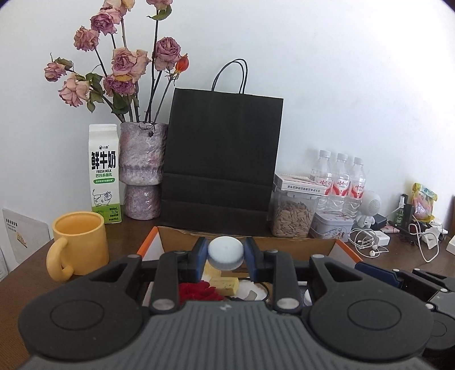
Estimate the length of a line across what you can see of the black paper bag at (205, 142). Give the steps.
True size ≈ 24.9 cm
Edge pixels: (167, 138), (276, 152)
Size in pixels = √((276 − 167)² + (152 − 138)²) = 110 px
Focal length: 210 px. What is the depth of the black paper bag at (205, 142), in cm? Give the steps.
Depth = focal length × true size ÷ size in pixels = 210 × 24.9 ÷ 110 = 47.5 cm
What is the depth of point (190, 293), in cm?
17.3
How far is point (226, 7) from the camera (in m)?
0.464
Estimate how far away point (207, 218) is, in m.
0.499
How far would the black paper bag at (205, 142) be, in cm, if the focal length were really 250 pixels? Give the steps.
Depth = focal length × true size ÷ size in pixels = 250 × 24.9 ÷ 110 = 56.6 cm
